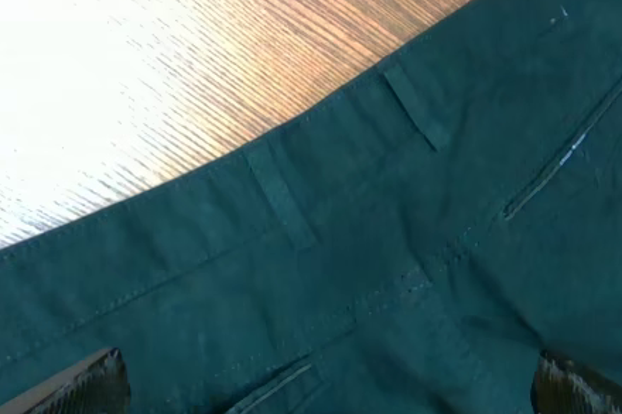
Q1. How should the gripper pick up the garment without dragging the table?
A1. Pinch a fold of fabric and lift gently

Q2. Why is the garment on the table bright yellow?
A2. It isn't yellow; the garment is dark green.

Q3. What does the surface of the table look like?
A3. It has a wood-grain pattern of fine, streaky lines.

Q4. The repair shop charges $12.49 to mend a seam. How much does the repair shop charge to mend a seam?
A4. $12.49

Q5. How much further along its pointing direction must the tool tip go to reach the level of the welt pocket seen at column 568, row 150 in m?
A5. 0.175m

